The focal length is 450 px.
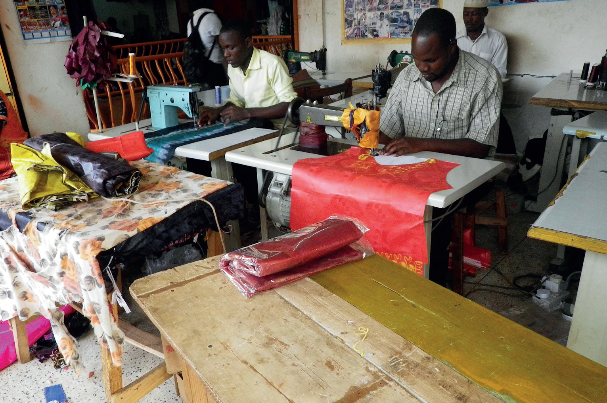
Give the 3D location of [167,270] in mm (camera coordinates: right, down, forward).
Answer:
(-361, 183, 1197)

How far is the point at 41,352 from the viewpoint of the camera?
211 cm

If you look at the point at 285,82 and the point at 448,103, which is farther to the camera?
the point at 285,82

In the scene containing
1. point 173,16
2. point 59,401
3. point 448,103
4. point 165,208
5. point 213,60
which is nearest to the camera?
point 165,208

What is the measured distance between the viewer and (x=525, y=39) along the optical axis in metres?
4.30

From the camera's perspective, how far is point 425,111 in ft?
7.53

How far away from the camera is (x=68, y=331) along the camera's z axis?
1.95 meters

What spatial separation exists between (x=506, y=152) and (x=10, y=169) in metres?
3.52

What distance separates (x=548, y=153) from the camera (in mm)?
3271

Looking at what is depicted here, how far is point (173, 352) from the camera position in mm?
1388

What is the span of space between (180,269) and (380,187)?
76 cm

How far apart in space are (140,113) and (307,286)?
1.95 m

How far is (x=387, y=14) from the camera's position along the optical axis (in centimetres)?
502

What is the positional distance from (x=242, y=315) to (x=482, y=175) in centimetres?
112

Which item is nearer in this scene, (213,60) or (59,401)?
(59,401)

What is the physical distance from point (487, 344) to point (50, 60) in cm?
336

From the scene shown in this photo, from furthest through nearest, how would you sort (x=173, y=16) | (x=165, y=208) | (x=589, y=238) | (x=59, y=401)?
1. (x=173, y=16)
2. (x=59, y=401)
3. (x=165, y=208)
4. (x=589, y=238)

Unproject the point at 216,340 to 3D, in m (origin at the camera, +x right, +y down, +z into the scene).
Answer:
(-0.18, 0.28, 0.91)

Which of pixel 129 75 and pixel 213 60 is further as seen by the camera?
pixel 213 60

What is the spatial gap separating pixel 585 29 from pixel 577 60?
259mm

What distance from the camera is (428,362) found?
83 cm

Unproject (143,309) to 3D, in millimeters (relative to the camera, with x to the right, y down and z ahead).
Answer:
(-367, 249, 1035)

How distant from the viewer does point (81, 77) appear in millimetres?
2482
